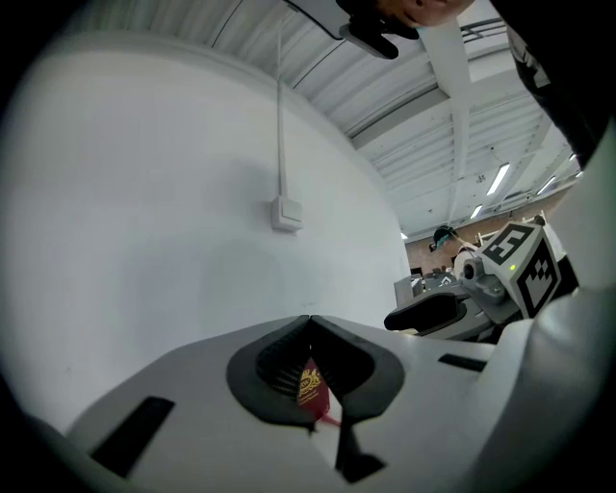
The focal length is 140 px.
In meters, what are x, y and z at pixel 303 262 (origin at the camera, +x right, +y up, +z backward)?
(-0.012, -0.050, -0.434)

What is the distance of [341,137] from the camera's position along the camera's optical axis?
1.065 m

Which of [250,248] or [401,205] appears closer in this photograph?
[250,248]

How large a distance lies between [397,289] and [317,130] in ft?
4.117

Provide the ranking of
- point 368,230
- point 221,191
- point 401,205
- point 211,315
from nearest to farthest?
point 211,315 < point 221,191 < point 368,230 < point 401,205

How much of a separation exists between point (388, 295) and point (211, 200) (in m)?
1.082

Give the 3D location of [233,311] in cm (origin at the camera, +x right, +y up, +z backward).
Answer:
(-15.2, -13.5, -26.3)

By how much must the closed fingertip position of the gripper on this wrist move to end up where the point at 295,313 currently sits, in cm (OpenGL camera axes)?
(-3.9, -12.9, -25.9)

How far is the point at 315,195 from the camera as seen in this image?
558 millimetres

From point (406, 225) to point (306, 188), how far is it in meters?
3.337

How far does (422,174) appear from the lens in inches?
63.72

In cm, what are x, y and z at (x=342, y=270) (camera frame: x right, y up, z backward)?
(13.8, -9.8, -56.9)

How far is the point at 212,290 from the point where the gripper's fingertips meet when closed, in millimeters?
238

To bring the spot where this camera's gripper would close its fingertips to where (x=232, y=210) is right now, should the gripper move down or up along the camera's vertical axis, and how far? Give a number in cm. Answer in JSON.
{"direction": "up", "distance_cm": 13.6}

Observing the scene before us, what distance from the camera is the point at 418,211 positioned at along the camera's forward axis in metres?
2.459

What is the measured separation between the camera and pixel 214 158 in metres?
0.298

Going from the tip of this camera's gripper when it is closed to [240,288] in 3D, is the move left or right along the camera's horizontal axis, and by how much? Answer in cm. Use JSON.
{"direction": "left", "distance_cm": 15.2}

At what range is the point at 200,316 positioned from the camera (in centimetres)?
21.7

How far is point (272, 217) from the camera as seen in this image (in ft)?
1.246

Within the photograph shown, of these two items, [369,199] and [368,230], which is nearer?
[368,230]

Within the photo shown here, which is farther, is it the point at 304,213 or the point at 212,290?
the point at 304,213

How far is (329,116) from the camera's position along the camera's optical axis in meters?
1.043

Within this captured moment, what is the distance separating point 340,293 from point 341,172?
2.260ft

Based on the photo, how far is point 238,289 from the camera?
0.283 m

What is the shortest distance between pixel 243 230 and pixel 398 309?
1.105ft

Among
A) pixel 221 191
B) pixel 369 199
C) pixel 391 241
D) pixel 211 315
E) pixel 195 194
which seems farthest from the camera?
pixel 391 241

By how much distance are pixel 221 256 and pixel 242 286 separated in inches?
3.01
